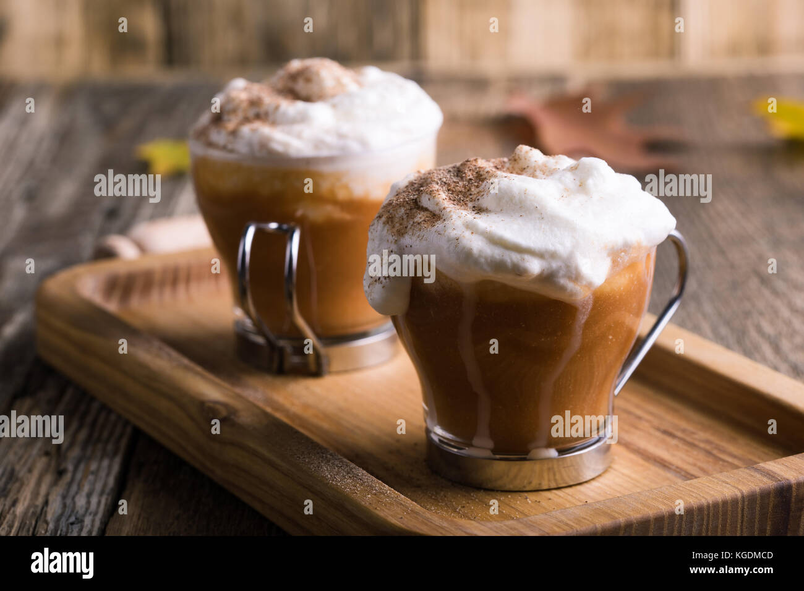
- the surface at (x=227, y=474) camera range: 51 centimeters
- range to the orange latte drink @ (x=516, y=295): 46 centimeters
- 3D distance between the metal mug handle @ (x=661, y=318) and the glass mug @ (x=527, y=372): 6 centimeters
